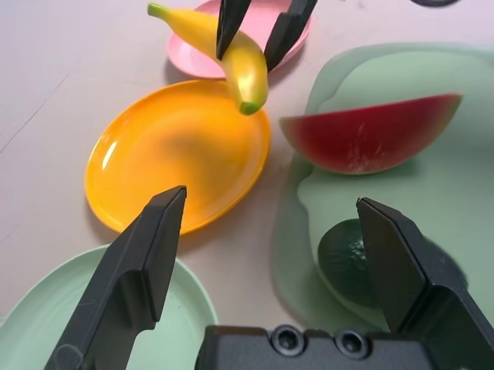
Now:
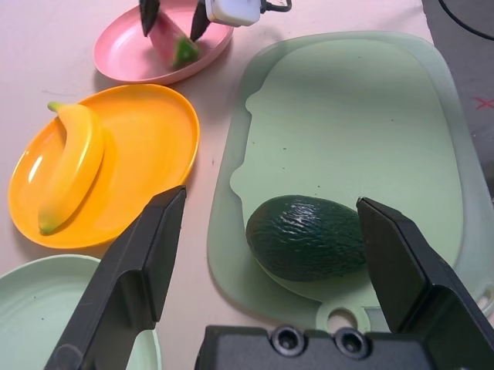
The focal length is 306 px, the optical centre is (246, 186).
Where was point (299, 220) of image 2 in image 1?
hidden
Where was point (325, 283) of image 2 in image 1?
hidden
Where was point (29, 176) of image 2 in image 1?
[103, 162]
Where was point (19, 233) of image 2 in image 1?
[95, 217]
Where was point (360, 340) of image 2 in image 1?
on the gripper
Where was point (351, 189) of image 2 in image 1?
[427, 215]
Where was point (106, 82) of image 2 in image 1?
[178, 76]
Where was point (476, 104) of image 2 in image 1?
out of view
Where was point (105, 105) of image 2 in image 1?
[176, 99]
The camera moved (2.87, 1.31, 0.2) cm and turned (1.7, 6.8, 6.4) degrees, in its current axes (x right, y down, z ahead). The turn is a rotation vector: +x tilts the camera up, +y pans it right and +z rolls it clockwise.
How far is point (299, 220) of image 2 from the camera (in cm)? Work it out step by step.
Same point in image 1: hidden, so can't triangulate
Depth by eye ≈ 17.4 cm
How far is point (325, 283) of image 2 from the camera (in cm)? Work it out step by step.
Same point in image 1: hidden, so can't triangulate
Depth by eye ≈ 20.4 cm
